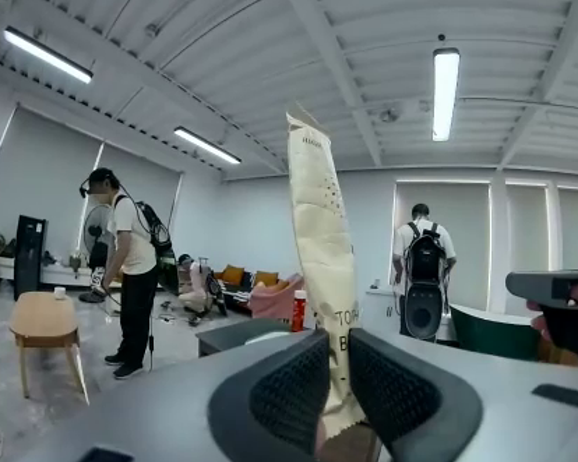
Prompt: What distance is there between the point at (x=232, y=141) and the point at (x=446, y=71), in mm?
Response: 2950 mm

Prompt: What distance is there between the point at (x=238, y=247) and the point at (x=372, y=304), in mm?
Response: 3086 mm

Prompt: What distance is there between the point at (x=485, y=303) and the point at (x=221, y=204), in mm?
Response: 5694 mm

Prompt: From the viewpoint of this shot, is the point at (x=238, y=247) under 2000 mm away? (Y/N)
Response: N

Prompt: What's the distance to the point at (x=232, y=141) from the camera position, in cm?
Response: 320.0 cm

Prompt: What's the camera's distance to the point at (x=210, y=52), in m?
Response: 1.709 m

